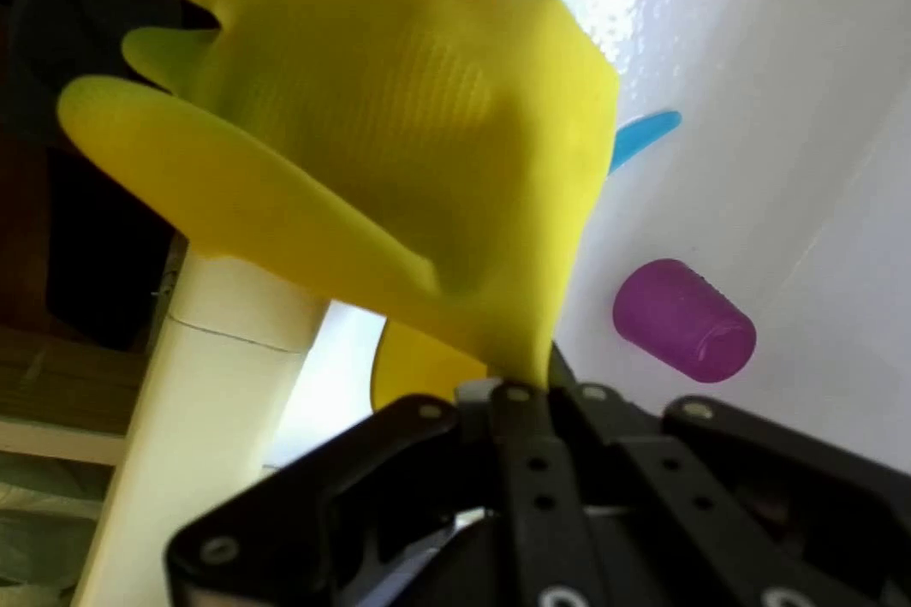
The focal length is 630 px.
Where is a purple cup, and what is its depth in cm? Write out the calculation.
Location: (676, 317)
Edge pixels: (661, 360), (708, 284)
Apparent span = √((708 - 661)² + (360 - 284)²) = 89 px
Physical span ≈ 6.6 cm
Depth = focal length · physical span / apparent span = 630 · 6.6 / 89 = 46.7 cm
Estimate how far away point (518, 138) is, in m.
0.148
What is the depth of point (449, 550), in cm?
9.0
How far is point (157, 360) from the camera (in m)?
0.233
